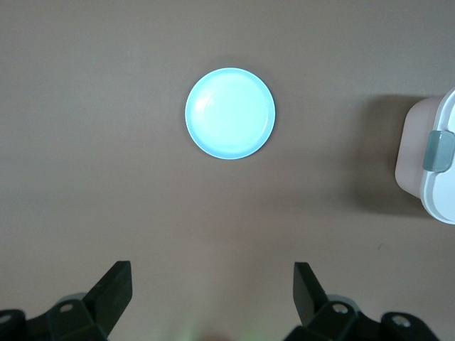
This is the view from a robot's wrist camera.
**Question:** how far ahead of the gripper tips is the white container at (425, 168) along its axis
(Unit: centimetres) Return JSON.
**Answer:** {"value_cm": 28.7}

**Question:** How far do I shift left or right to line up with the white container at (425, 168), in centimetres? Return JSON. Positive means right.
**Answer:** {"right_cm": 32.9}

